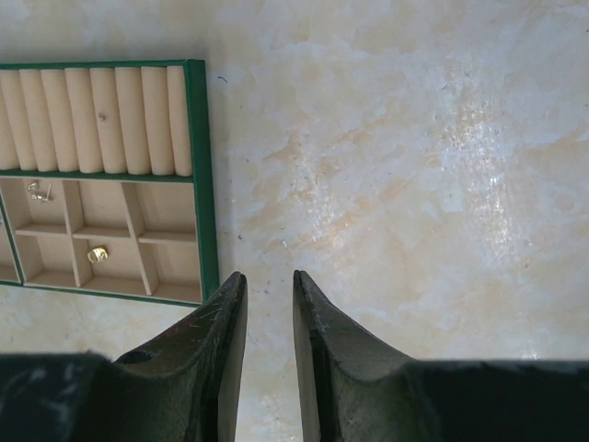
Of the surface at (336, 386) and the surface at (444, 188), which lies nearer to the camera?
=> The surface at (336, 386).
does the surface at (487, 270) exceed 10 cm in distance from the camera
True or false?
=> True.
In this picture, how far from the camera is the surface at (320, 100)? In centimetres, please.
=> Approx. 22.9 cm.
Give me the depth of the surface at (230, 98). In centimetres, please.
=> Approx. 23.7 cm.
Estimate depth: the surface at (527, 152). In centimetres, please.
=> Approx. 21.9 cm.
